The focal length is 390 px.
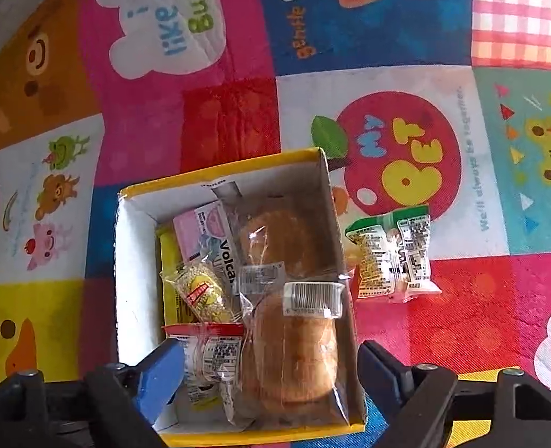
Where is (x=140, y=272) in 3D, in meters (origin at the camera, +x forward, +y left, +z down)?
(0.312, 0.110, 0.038)

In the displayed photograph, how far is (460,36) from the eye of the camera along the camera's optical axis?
13.28 inches

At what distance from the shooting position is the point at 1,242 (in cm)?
41.6

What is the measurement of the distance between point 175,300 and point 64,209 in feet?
0.634

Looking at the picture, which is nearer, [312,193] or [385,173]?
[312,193]

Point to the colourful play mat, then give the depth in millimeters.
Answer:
[530,319], 285 millimeters

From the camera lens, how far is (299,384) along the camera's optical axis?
232 mm

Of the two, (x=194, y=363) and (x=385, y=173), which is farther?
(x=385, y=173)

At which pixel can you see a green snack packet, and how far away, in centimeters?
(394,256), 30.3 centimeters

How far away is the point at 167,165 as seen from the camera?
15.33 inches

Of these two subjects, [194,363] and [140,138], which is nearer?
[194,363]

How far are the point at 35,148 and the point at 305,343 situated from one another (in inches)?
16.30

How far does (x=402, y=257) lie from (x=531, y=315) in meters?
0.133

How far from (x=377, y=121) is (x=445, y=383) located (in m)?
0.315

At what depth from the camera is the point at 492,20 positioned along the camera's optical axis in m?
0.319

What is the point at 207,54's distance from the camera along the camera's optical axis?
1.215ft

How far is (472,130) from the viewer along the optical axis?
345mm

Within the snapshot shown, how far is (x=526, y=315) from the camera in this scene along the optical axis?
28.7cm

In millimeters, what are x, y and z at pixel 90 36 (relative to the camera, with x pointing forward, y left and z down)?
(354, 192, -200)
